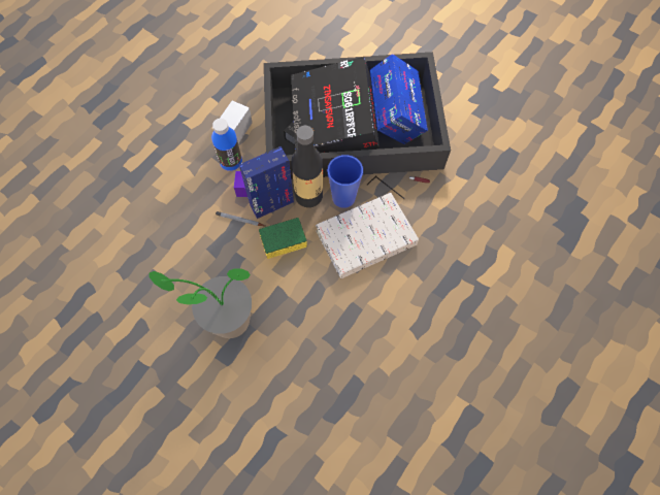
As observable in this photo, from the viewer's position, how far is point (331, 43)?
1.374 metres

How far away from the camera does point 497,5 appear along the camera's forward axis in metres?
1.421

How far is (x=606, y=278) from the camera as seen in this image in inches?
44.64

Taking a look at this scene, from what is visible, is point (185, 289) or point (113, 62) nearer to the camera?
point (185, 289)

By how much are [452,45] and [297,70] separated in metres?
0.392

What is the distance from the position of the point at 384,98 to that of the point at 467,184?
25.6cm

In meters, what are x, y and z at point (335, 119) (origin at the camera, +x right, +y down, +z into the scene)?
(0.011, -0.267, 1.170)

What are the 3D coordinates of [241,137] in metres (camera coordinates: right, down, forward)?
(-0.199, -0.248, 1.261)

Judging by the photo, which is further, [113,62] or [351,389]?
[113,62]

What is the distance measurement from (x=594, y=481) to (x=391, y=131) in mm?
757

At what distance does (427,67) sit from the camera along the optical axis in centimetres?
126.9

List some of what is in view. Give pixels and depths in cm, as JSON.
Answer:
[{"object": "bottle", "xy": [226, 145], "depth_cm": 114.4}, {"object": "cup", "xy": [344, 174], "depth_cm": 116.7}, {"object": "box", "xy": [336, 106], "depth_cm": 118.1}]

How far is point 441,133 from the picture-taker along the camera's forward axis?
1.180 meters

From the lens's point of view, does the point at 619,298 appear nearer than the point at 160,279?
No

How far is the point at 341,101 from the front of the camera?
3.880 ft

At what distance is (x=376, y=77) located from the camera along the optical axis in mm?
1238

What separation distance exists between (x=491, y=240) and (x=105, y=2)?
113.2 cm

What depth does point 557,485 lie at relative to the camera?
983 millimetres
